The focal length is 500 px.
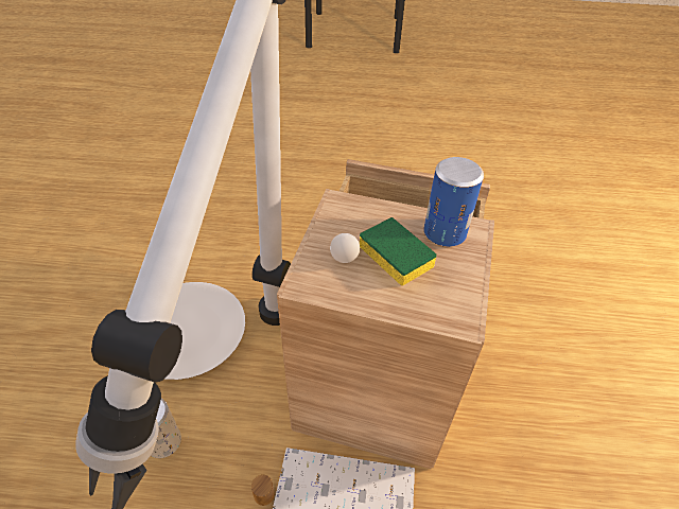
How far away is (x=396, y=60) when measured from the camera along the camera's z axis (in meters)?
2.107

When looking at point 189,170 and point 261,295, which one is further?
point 261,295

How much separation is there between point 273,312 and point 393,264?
0.510 m

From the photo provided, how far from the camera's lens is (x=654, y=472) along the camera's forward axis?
3.075 feet

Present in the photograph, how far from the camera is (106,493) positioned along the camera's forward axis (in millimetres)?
890

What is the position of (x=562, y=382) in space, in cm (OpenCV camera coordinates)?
(47.6, 27.2, 106.5)

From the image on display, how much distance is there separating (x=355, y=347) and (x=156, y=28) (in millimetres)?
2137

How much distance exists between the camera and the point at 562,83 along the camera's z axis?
200.3 cm

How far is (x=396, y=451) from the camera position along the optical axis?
36.13 inches

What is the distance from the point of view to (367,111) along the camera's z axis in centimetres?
181.6

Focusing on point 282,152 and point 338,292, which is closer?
point 338,292

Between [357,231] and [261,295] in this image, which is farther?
[261,295]

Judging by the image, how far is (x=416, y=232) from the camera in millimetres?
775

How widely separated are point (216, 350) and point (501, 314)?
0.662 m

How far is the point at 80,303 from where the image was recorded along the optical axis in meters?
1.181

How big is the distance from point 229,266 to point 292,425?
0.472 metres

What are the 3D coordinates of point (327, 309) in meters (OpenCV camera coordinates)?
(-0.016, 0.073, 0.670)
